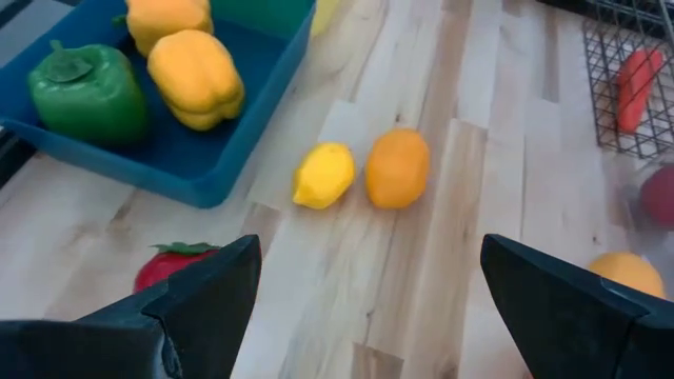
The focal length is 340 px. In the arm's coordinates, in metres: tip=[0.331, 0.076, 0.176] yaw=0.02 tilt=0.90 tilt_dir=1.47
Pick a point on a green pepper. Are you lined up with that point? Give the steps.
Green pepper: at (85, 90)
Going straight down, the gripper lands at: (320, 337)
Gap right in the image: about -0.184 m
Gap up in the image: about 0.153 m
Image right, in the arm's axes = (cos(yaw), sin(yaw)) = (cos(0.02), sin(0.02)) = (1.000, 0.020)
Image up, in the arm's axes = (-sin(yaw), cos(yaw)) = (-0.020, 1.000)
Move = gap right * image right + gap up * image up = -0.184 * (1.000, 0.020) + 0.153 * (-0.020, 1.000) = (-0.187, 0.149) m
Goal = tip + move = (0.331, 0.076) + (-0.187, 0.149) = (0.144, 0.225) m
Length of the move = sqrt((-0.187)^2 + 0.149^2) = 0.239 m
Lined up (within 0.02 m)? 0.239 >= 0.02, so no
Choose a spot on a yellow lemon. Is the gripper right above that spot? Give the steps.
Yellow lemon: at (326, 170)
Going straight down, the gripper lands at: (320, 337)
Gap right in the image: about -0.003 m
Gap up in the image: about 0.122 m
Image right, in the arm's axes = (cos(yaw), sin(yaw)) = (cos(0.02), sin(0.02)) = (1.000, 0.020)
Image up, in the arm's axes = (-sin(yaw), cos(yaw)) = (-0.020, 1.000)
Move = gap right * image right + gap up * image up = -0.003 * (1.000, 0.020) + 0.122 * (-0.020, 1.000) = (-0.005, 0.122) m
Goal = tip + move = (0.331, 0.076) + (-0.005, 0.122) = (0.326, 0.198) m
Length of the move = sqrt((-0.005)^2 + 0.122^2) = 0.122 m
Lined up (within 0.02 m)? 0.122 >= 0.02, so no
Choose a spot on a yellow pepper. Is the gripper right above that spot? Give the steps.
Yellow pepper: at (191, 63)
Going straight down, the gripper lands at: (320, 337)
Gap right in the image: about -0.121 m
Gap up in the image: about 0.198 m
Image right, in the arm's axes = (cos(yaw), sin(yaw)) = (cos(0.02), sin(0.02)) = (1.000, 0.020)
Image up, in the arm's axes = (-sin(yaw), cos(yaw)) = (-0.020, 1.000)
Move = gap right * image right + gap up * image up = -0.121 * (1.000, 0.020) + 0.198 * (-0.020, 1.000) = (-0.125, 0.196) m
Goal = tip + move = (0.331, 0.076) + (-0.125, 0.196) = (0.206, 0.272) m
Length of the move = sqrt((-0.125)^2 + 0.196^2) = 0.232 m
Lined up (within 0.02 m)? 0.232 >= 0.02, so no
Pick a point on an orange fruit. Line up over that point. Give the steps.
Orange fruit: at (398, 159)
Going straight down, the gripper lands at: (320, 337)
Gap right in the image: about 0.058 m
Gap up in the image: about 0.134 m
Image right, in the arm's axes = (cos(yaw), sin(yaw)) = (cos(0.02), sin(0.02)) = (1.000, 0.020)
Image up, in the arm's axes = (-sin(yaw), cos(yaw)) = (-0.020, 1.000)
Move = gap right * image right + gap up * image up = 0.058 * (1.000, 0.020) + 0.134 * (-0.020, 1.000) = (0.055, 0.135) m
Goal = tip + move = (0.331, 0.076) + (0.055, 0.135) = (0.386, 0.211) m
Length of the move = sqrt(0.055^2 + 0.135^2) = 0.146 m
Already lined up (within 0.02 m)? 0.146 >= 0.02, so no
